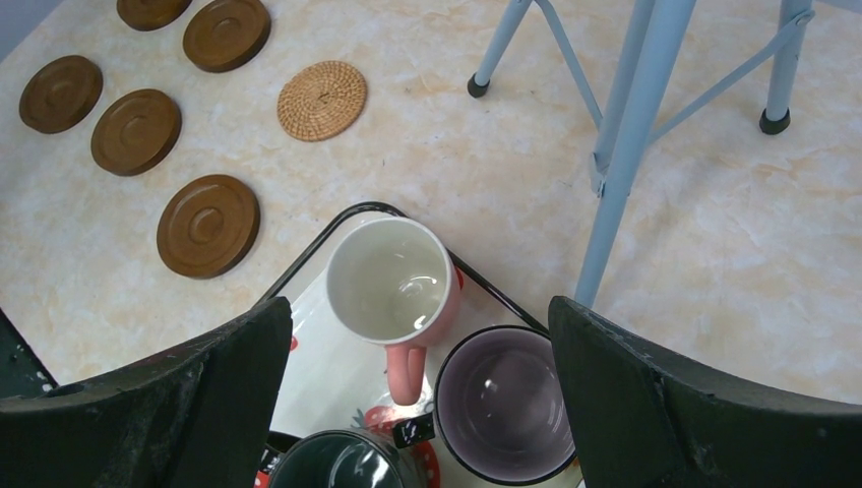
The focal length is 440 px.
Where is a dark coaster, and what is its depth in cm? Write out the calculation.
Position in the image: (61, 94)
Edge pixels: (29, 125), (92, 63)
Apparent size = √((92 - 29)² + (125 - 63)²) = 88 px
Real size ≈ 10.7 cm
Distance = focal length · real size / apparent size = 440 · 10.7 / 88 = 53.5 cm
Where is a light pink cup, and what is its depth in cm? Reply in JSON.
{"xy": [393, 292], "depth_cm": 36.9}
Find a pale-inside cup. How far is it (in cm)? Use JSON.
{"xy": [501, 409], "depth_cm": 32.8}
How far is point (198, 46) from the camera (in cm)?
51.7
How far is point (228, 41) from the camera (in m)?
0.511
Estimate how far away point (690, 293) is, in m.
0.335
